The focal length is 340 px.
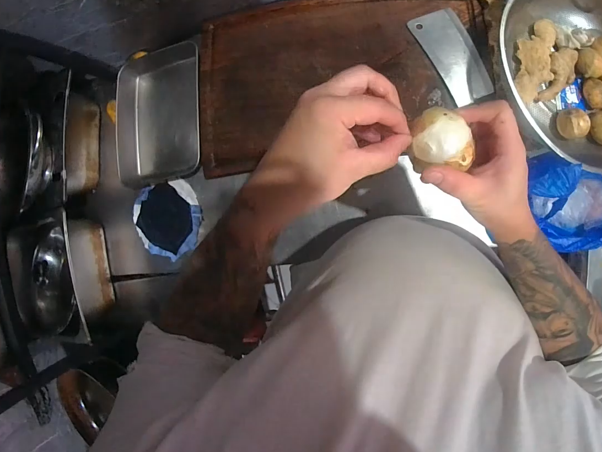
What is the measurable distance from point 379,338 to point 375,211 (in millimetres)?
359

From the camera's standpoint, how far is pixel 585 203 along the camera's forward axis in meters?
0.417

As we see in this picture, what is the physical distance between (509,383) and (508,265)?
0.138 m

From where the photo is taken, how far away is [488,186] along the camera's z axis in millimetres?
249

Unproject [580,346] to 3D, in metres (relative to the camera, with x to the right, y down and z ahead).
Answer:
(0.292, 0.132, 0.253)

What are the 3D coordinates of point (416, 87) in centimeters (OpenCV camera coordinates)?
(17.6, -22.8, 49.3)

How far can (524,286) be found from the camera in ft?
0.940

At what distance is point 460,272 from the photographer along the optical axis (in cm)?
29.4

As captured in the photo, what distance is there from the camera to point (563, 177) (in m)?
0.350

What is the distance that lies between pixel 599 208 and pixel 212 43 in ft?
2.471

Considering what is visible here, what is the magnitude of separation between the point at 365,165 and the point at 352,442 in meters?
0.194

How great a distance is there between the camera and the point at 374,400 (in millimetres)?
193

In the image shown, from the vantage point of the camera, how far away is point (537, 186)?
1.245ft

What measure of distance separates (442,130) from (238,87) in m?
0.410

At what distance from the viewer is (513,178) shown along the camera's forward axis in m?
0.245

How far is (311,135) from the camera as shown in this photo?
231 millimetres

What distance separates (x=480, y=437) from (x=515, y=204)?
7.78 inches

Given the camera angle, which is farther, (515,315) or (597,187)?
(597,187)

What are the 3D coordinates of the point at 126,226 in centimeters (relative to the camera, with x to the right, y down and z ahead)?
(-39.1, -0.3, 67.6)

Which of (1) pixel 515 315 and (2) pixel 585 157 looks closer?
(1) pixel 515 315
